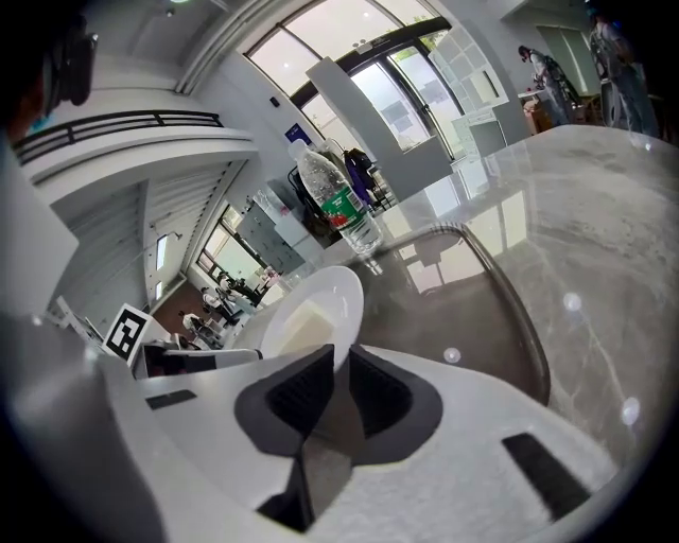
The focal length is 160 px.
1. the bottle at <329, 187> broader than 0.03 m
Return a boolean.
True
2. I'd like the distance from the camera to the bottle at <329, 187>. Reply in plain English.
Depth: 0.234 m.
